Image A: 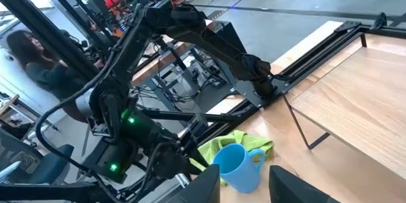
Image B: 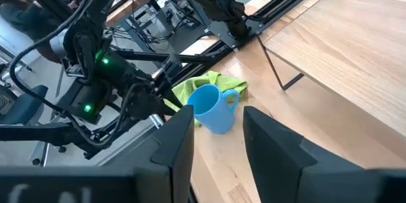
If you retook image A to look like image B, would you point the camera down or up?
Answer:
Down
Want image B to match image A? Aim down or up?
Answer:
Up
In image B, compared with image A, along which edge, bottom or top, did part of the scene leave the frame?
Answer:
Top
